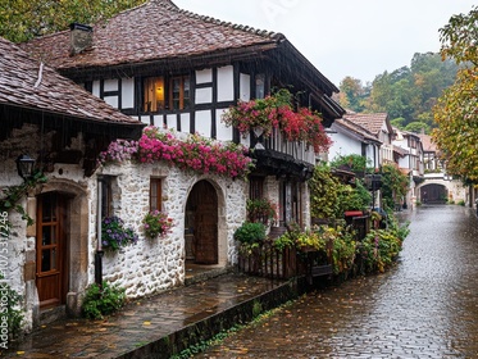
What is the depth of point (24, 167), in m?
7.027
